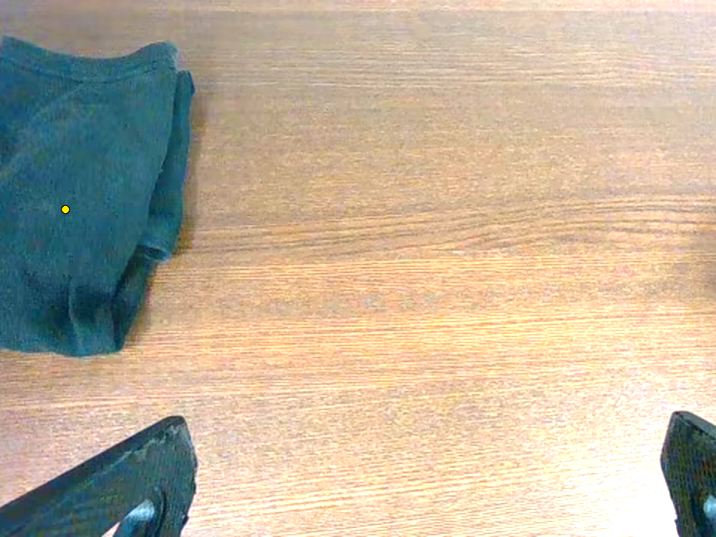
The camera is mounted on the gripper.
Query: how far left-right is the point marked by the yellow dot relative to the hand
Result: Left: 9.7in
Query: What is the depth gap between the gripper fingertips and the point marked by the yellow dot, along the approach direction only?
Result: 9.3in
